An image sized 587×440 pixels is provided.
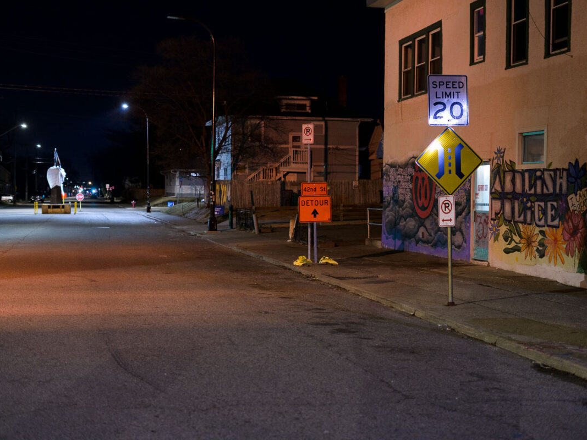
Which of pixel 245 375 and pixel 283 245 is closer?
pixel 245 375

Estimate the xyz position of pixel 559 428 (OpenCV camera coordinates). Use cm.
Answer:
(216, 169, 528)

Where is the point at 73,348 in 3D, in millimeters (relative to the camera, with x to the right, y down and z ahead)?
(-2602, 1519, 7769)

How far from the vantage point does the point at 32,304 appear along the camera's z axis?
10909 millimetres

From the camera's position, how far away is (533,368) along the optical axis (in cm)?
727

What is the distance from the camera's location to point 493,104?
15206 millimetres

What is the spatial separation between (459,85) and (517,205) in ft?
14.8

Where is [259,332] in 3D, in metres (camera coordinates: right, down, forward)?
(-0.45, 1.52, 8.85)

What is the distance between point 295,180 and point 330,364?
149 feet

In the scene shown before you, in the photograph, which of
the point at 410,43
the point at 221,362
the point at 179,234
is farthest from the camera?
the point at 179,234

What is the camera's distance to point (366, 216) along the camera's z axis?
3548 cm

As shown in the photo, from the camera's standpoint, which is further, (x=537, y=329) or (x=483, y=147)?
(x=483, y=147)

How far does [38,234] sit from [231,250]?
32.4 feet

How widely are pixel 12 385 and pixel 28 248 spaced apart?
52.5ft

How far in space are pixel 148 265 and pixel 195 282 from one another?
3.44m

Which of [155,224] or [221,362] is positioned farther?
[155,224]

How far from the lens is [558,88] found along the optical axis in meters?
13.1

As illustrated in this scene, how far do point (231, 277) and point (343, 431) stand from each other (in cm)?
999

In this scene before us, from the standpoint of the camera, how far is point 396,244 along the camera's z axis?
19.9m

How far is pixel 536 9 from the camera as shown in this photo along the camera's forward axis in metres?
13.9

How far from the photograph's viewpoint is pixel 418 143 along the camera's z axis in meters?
18.5

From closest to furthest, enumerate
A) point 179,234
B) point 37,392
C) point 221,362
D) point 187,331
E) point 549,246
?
point 37,392
point 221,362
point 187,331
point 549,246
point 179,234

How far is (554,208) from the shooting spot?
13221mm
